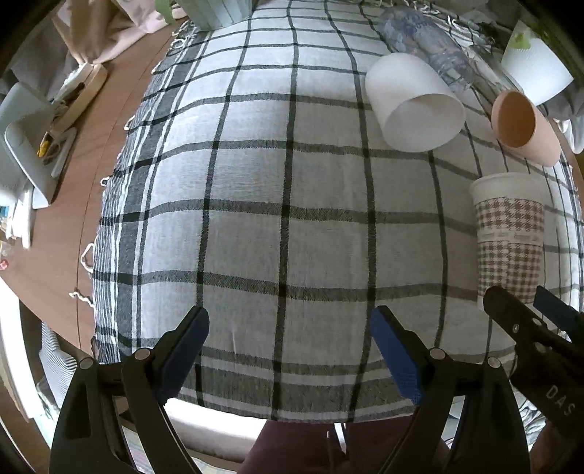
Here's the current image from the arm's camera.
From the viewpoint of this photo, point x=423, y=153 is 0.153 metres away.
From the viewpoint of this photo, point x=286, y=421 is 0.132 metres away.
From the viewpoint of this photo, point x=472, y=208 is 0.143 metres away.
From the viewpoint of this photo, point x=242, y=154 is 0.162 metres away.
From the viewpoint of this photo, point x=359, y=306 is 0.141 metres away.
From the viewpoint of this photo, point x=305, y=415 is 0.131 metres away.
